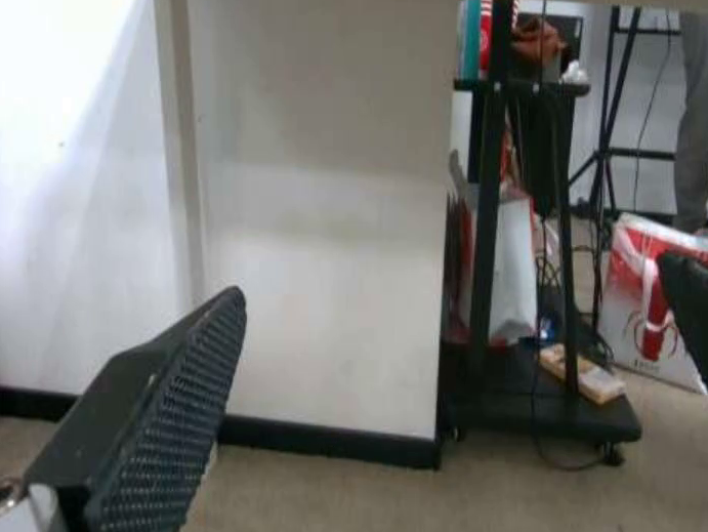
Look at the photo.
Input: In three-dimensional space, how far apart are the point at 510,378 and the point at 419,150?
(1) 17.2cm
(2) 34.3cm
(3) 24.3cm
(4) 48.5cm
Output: (4) 48.5cm
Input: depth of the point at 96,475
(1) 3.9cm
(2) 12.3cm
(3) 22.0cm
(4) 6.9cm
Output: (4) 6.9cm
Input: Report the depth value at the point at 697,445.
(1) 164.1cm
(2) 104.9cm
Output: (2) 104.9cm
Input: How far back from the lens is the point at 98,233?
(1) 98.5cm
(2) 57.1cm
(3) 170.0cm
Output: (1) 98.5cm
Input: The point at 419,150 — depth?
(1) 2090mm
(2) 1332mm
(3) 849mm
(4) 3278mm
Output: (3) 849mm
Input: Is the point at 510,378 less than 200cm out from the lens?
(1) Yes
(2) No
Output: (1) Yes
